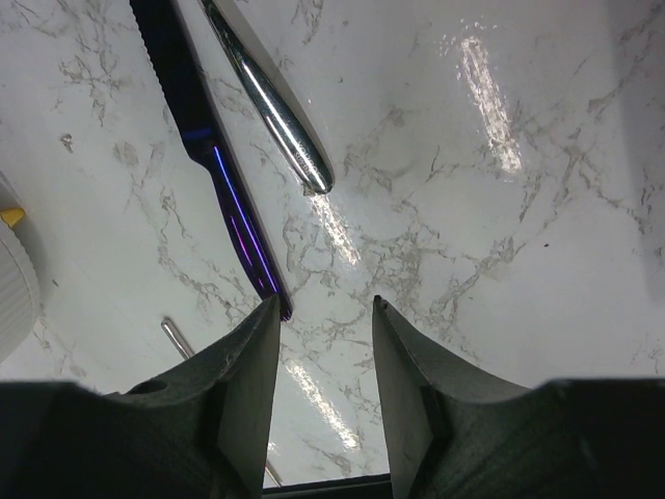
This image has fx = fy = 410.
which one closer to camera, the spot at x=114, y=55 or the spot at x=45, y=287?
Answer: The spot at x=114, y=55
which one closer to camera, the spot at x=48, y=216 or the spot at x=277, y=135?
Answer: The spot at x=277, y=135
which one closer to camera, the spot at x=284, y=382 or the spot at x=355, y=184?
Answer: The spot at x=355, y=184
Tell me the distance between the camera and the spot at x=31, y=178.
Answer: 22.0 centimetres
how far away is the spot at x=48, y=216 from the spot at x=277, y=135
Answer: 15.1 centimetres
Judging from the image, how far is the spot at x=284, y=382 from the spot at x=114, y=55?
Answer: 20.8 centimetres
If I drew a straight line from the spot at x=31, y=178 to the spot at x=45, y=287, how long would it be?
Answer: 8.0 centimetres
